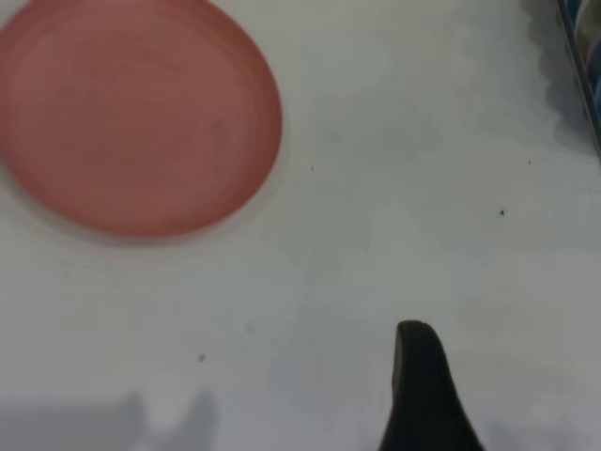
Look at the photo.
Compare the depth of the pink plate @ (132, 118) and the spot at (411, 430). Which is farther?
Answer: the pink plate @ (132, 118)
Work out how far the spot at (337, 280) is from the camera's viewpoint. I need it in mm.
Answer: 431mm
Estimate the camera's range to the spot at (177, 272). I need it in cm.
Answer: 39.1cm
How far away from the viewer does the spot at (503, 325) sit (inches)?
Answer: 18.6in
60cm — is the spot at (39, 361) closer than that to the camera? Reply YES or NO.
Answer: YES
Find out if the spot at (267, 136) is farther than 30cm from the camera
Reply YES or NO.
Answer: YES
